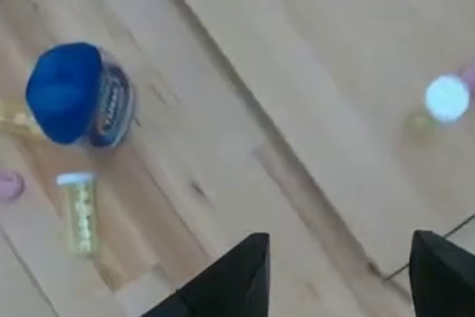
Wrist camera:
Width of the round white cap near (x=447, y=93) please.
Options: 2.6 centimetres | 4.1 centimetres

2.6 centimetres

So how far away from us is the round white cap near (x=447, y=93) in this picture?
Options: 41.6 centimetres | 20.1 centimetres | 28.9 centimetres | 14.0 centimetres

28.9 centimetres

